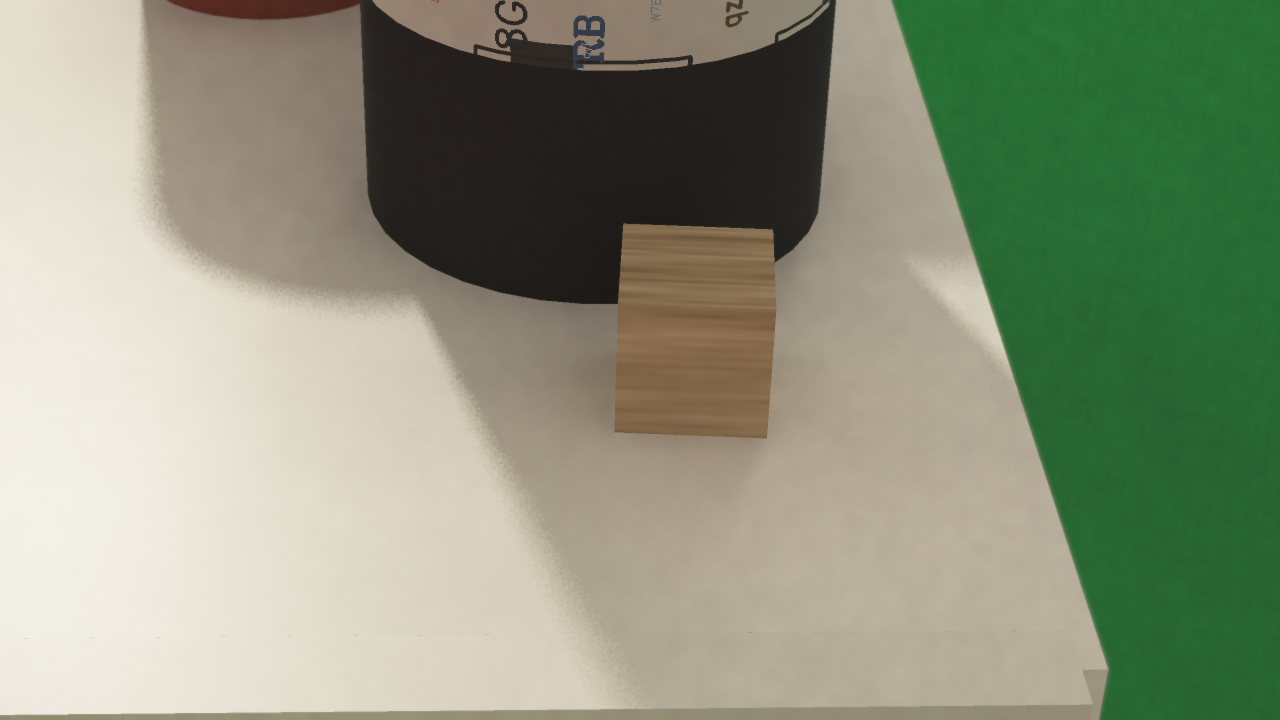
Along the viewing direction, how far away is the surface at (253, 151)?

39.4 cm

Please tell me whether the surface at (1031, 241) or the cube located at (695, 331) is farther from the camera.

the surface at (1031, 241)

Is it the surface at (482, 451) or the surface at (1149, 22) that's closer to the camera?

the surface at (482, 451)

